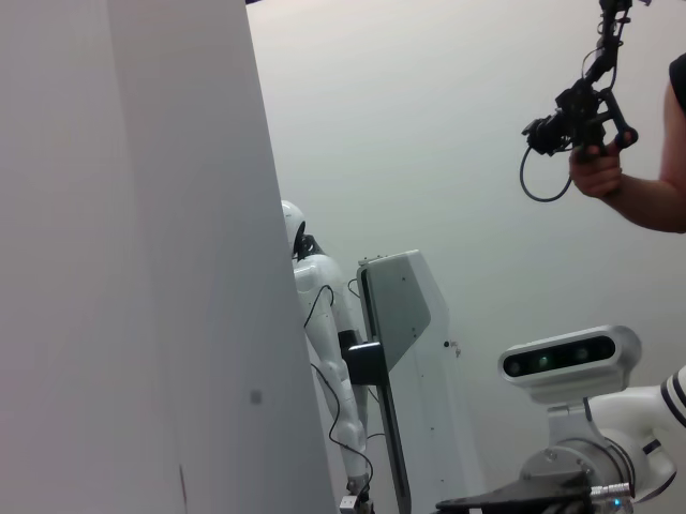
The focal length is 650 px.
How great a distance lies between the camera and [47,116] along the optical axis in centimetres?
73.3

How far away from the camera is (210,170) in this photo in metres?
1.06

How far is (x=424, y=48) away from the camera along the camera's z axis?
3166 mm

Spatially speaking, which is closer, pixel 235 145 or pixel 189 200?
pixel 189 200

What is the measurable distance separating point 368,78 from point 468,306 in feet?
4.01

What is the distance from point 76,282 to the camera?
28.40 inches

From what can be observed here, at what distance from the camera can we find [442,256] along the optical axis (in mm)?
3038

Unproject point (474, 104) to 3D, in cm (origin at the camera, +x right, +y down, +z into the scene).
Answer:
(64.8, -73.0, 307.0)

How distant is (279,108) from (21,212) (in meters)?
2.78

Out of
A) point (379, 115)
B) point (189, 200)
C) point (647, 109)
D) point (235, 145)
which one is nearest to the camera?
point (189, 200)

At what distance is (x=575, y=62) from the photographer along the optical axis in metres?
2.96

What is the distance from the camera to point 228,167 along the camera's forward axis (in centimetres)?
112.7

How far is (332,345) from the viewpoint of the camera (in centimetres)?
221.3

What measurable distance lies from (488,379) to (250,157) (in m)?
2.04

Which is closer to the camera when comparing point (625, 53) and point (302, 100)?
point (625, 53)

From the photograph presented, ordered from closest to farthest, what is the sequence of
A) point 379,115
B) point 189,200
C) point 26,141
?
point 26,141 → point 189,200 → point 379,115

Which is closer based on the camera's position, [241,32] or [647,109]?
[241,32]

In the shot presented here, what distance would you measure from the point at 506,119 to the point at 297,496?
2.34m

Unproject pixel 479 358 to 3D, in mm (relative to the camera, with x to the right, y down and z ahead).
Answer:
(647, 444, 2946)

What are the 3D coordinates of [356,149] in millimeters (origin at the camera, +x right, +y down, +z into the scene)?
(101, -545, 3208)

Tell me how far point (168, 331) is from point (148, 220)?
15.2 centimetres

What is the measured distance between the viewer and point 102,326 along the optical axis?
0.75 meters

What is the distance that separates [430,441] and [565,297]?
1078 millimetres
